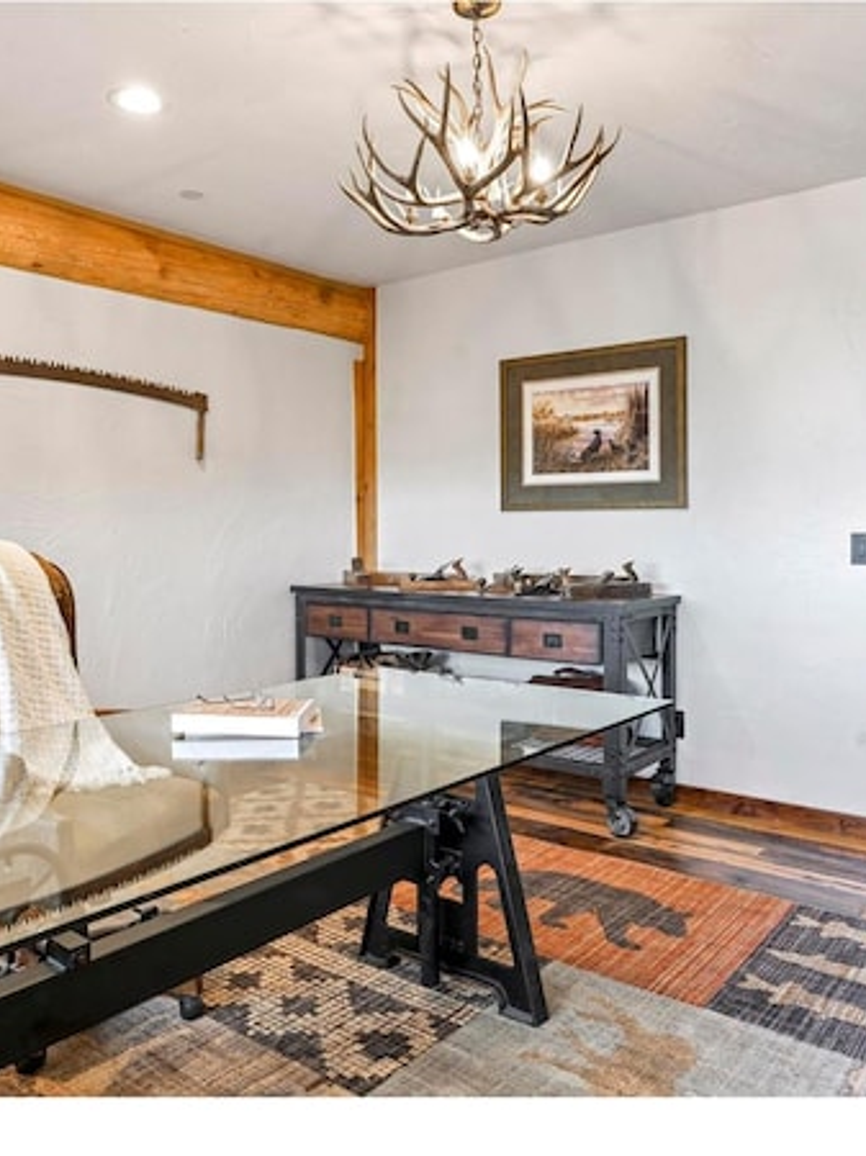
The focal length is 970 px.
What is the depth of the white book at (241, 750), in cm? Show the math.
Edges: (170, 749), (308, 749)
Real span ~ 28.3 cm
Span in pixels = 308 - 170 = 138 px
Distance from the camera = focal length * real span / span in pixels = 970 * 28.3 / 138 = 198.9 cm
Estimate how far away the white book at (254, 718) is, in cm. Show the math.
Edges: (170, 719), (319, 718)
Real span ~ 32.9 cm
Span in pixels = sqrt((319 - 170)**2 + (719 - 718)**2) = 149 px
Distance from the camera = focal length * real span / span in pixels = 970 * 32.9 / 149 = 214.2 cm
